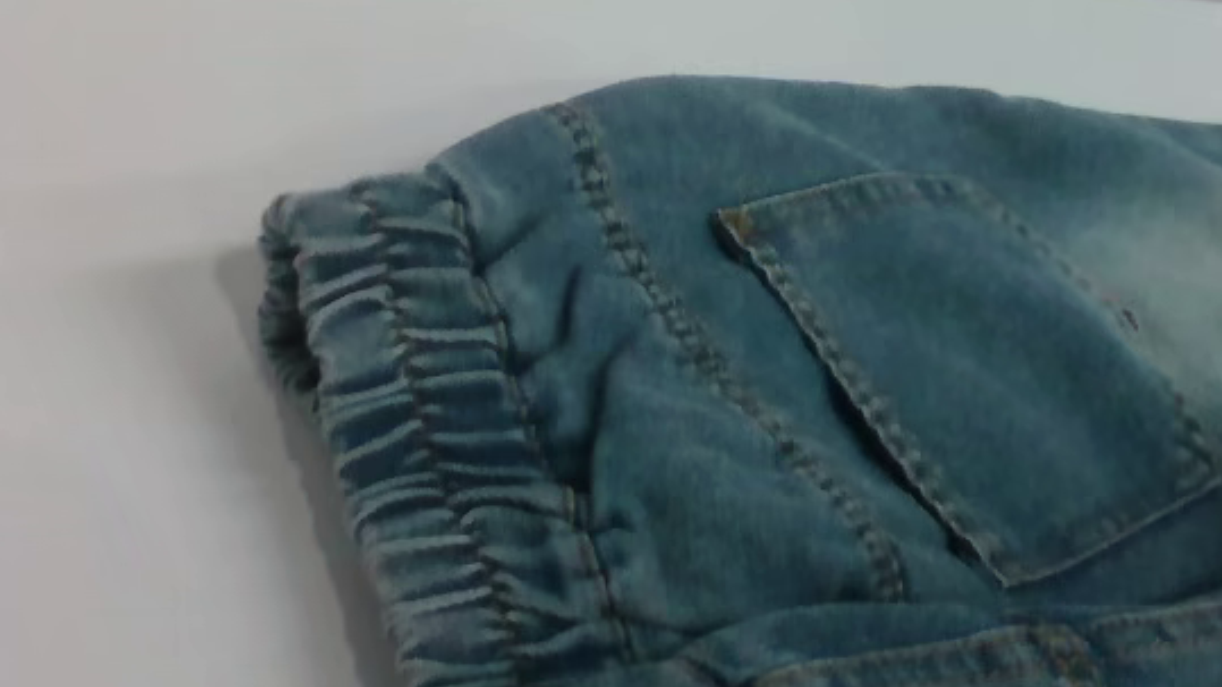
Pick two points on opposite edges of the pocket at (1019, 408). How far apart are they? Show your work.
Physical size ≈ 14.5 cm
Opposite edges: (854, 179), (1115, 541)
Size in the image = sqrt((1115 - 854)^2 + (541 - 179)^2) = 446 px
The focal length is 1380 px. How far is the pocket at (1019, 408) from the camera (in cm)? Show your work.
Distance from the camera = focal length * physical size / size in the image = 1380 * 14.5 / 446 = 44.9 cm
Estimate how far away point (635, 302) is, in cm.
38.6
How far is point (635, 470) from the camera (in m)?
0.343
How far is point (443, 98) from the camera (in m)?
0.428
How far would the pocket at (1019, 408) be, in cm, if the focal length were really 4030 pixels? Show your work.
Distance from the camera = focal length * physical size / size in the image = 4030 * 14.5 / 446 = 131.0 cm
